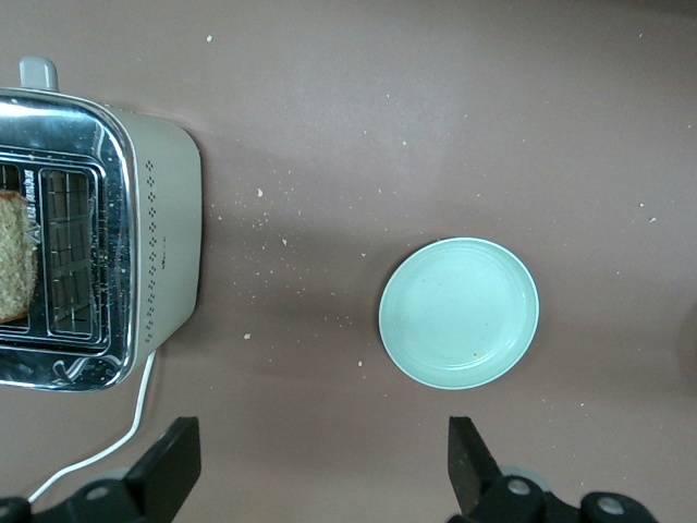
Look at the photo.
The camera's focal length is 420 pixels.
hey, could you tell me where the toaster is compared to the gripper's fingertips? i'd like x, y, z in millimeters, with the camera's axes being x right, y down, z forward. Answer: -177, -131, 157
How is the bread slice positioned relative to the gripper's fingertips? Answer with x, y, z in millimeters, where the camera axes are x right, y down, z forward. Answer: -259, -70, 173
